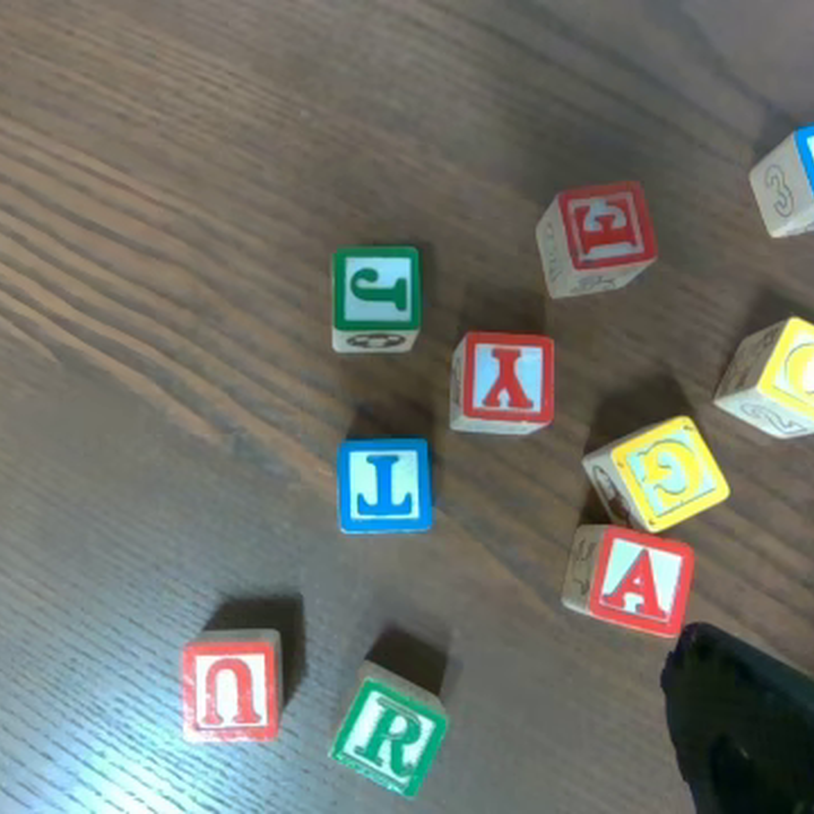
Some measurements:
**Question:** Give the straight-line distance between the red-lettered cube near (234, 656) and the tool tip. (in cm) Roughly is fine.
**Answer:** approximately 15 cm

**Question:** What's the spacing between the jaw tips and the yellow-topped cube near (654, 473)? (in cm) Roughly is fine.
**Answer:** approximately 18 cm

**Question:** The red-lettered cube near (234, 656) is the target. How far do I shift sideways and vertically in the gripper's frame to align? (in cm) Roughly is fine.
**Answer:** 2 cm left, 10 cm down

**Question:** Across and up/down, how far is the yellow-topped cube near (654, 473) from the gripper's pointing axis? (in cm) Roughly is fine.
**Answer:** 11 cm right, 5 cm down

